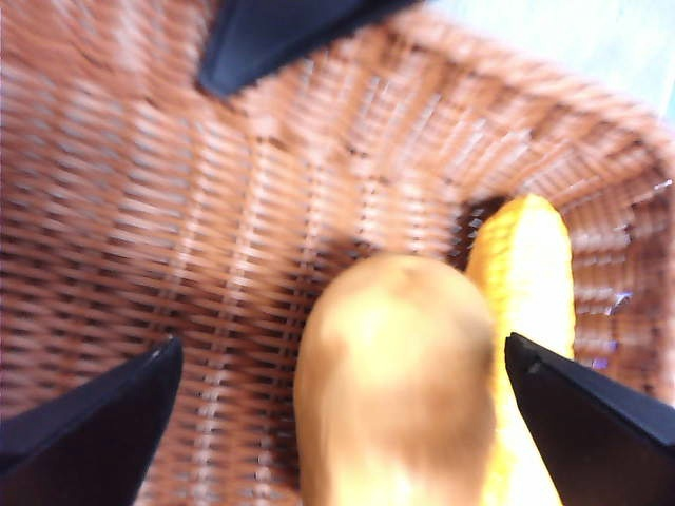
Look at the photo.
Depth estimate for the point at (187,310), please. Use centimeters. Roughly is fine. Around 16 cm
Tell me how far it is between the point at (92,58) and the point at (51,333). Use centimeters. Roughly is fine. Around 9 cm
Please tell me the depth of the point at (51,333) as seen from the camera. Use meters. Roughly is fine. Around 0.15 m
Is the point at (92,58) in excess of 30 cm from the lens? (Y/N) N
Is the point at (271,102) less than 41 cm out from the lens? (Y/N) Y
